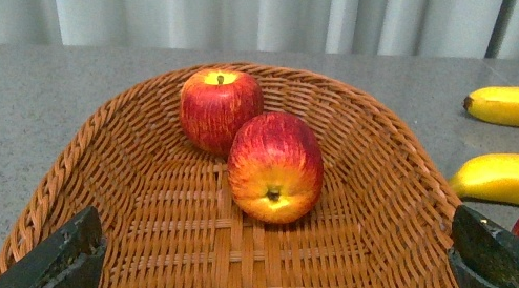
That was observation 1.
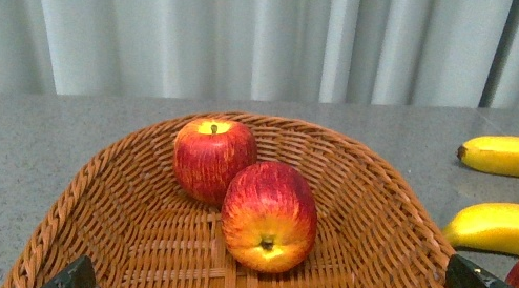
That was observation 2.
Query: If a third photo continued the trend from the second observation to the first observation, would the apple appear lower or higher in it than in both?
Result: higher
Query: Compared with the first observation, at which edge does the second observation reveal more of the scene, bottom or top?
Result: top
